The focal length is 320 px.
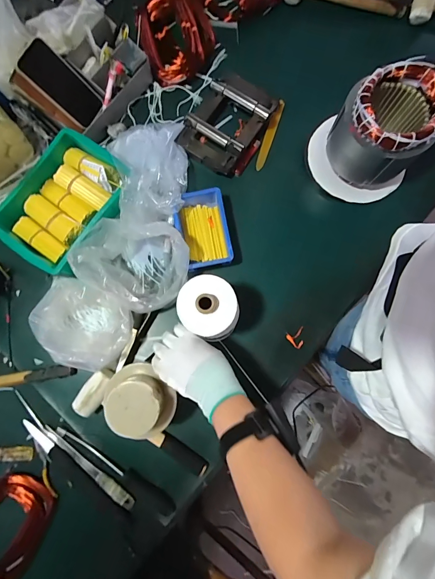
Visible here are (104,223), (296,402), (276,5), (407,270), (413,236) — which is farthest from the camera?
(296,402)

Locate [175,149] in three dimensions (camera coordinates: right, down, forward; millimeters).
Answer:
(-85, -288, 638)

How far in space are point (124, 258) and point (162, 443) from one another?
1.171 ft

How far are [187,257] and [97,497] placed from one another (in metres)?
0.46

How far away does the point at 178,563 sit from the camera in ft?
2.68

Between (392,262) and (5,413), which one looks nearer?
(392,262)

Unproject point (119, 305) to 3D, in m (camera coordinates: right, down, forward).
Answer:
(-0.171, 0.025, 0.557)

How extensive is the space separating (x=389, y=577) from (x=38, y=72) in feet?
2.58

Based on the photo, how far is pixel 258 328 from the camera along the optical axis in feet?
2.04

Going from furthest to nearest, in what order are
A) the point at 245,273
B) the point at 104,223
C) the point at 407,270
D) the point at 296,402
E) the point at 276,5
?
the point at 296,402, the point at 276,5, the point at 245,273, the point at 104,223, the point at 407,270

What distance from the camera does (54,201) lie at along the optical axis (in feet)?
2.07

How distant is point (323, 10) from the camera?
70.6 cm

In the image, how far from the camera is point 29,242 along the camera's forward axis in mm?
615

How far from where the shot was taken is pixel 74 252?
56.2cm

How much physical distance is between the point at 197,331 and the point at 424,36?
852mm

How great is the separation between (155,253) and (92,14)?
18.74 inches

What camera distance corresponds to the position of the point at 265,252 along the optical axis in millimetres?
654

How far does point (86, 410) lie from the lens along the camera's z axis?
1.890 ft

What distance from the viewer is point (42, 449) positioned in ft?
1.97

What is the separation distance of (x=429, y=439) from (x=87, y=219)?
0.63 m

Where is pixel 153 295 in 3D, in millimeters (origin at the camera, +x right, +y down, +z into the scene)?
(-122, 8, 611)

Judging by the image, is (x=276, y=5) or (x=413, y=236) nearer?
(x=413, y=236)

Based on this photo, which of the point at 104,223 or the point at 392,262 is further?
the point at 104,223
